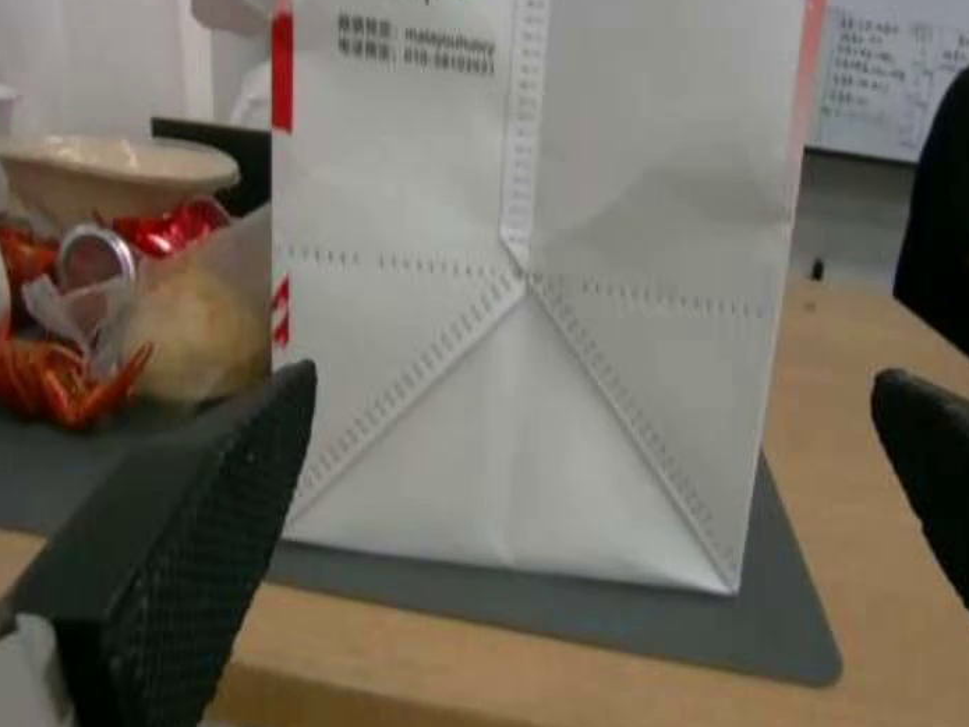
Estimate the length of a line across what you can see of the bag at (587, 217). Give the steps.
Physical span ≈ 18.6 cm
Edge pixels: (274, 213), (791, 221)
Span in the image = √((791 - 274)² + (221 - 213)²) = 517 px
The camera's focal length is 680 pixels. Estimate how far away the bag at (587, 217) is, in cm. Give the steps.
Depth = focal length × physical span / span in the image = 680 × 18.6 / 517 = 24.5 cm
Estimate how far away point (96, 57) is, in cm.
80.1
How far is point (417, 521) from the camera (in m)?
0.265
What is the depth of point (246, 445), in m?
0.092
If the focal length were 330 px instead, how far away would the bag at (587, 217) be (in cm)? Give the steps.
Depth = focal length × physical span / span in the image = 330 × 18.6 / 517 = 11.9 cm
